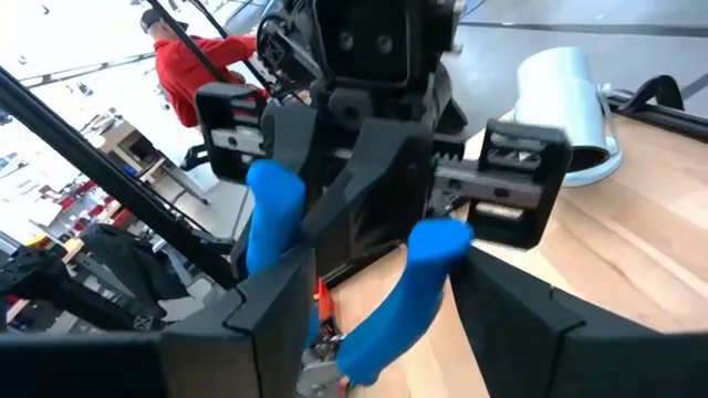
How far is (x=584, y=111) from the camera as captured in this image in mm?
456

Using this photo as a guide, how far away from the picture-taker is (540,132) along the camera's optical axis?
0.143 meters

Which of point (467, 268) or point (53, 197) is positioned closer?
point (467, 268)

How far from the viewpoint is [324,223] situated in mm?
127

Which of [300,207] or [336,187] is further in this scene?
[336,187]

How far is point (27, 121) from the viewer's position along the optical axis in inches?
20.75

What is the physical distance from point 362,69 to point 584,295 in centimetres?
39.2

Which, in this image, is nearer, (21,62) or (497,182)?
(497,182)

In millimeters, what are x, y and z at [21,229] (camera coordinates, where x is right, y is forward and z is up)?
(-3589, 3887, -345)

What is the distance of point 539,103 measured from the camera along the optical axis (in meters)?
0.481

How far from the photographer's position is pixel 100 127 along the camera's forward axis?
4571mm

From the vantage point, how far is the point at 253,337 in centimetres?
5.8

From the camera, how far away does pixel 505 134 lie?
0.482 feet

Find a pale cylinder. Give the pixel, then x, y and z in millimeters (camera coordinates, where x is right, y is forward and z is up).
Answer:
(564, 102), at (276, 463, 124)

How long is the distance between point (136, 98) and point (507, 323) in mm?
5573

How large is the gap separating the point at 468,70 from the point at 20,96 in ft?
10.913

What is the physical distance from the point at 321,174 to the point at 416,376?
0.393m

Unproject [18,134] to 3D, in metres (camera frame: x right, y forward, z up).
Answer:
(-3.693, 3.961, 0.702)
